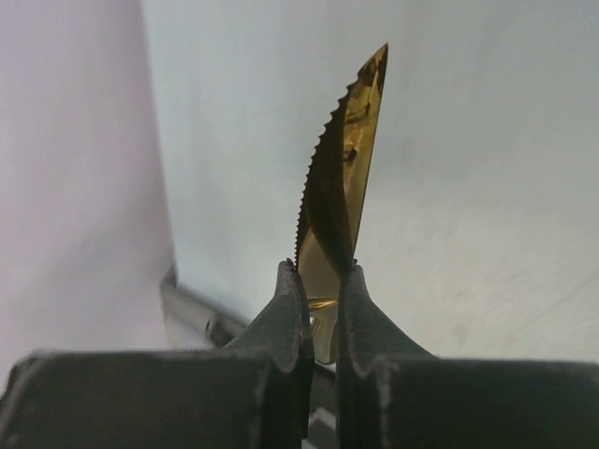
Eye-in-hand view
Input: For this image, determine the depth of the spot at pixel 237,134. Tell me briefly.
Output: Along the camera's viewing axis, the spot at pixel 237,134 is 21.0 inches out.
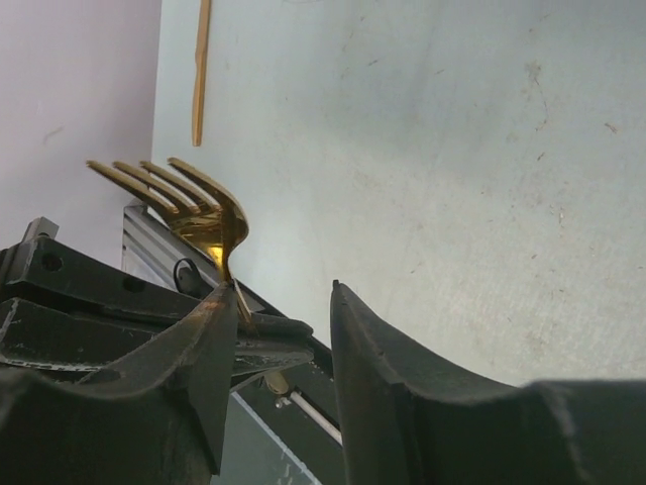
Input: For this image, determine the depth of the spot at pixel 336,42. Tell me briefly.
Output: Along the camera's viewing axis, the spot at pixel 336,42 is 14.8 inches out.
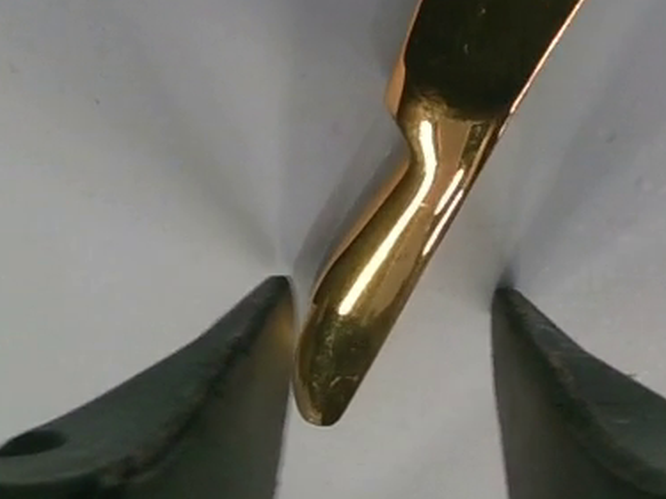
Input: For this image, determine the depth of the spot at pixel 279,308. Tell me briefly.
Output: Along the camera's viewing axis, the spot at pixel 279,308 is 5.4 inches out.
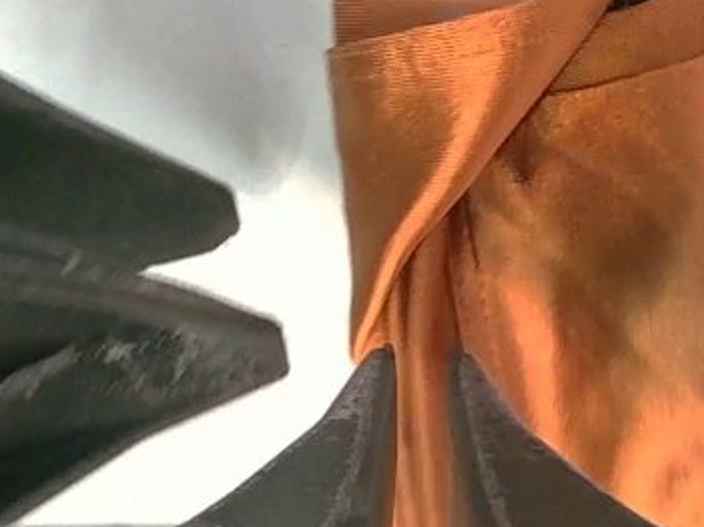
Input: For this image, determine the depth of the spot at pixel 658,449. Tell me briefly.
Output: Along the camera's viewing axis, the spot at pixel 658,449 is 6.2 inches out.
